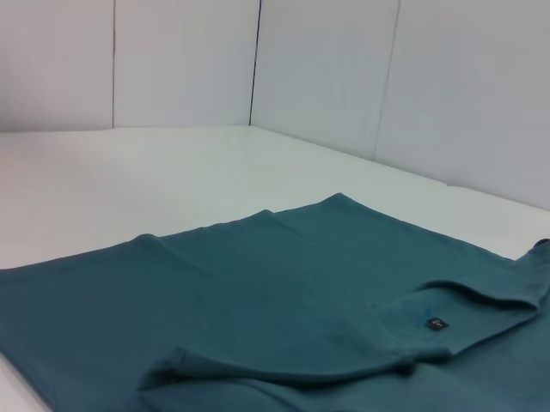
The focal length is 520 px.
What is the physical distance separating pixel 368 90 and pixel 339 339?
83.6 centimetres

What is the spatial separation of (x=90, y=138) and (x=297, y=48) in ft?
1.773

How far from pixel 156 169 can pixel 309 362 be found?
56.5cm

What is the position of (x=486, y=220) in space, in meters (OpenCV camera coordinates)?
(0.332, 0.016, 0.806)

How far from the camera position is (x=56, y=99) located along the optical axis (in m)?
1.046

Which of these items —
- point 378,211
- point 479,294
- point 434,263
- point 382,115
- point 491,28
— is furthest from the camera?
point 382,115

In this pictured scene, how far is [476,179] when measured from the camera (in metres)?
0.994

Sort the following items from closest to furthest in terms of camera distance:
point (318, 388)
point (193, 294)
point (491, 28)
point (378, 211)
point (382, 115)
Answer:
point (318, 388) < point (193, 294) < point (378, 211) < point (491, 28) < point (382, 115)

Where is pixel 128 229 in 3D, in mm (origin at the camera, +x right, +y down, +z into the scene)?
(-159, 23, 594)

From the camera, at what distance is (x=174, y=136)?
1145mm

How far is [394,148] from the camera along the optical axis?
1.118 meters

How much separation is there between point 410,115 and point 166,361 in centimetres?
87.2

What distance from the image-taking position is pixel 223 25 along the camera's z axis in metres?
1.265

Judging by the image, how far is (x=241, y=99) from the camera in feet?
4.512

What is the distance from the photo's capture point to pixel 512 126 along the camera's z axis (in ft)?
3.058

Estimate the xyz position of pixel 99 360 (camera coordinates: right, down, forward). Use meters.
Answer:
(-0.114, 0.101, 0.352)

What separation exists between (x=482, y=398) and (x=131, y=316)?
261 mm

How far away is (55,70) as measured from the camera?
103.0 centimetres

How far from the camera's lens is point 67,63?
1042 mm

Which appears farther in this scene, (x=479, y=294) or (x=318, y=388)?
(x=479, y=294)

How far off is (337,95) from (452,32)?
29.3 centimetres

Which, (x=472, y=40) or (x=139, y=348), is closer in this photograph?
(x=139, y=348)
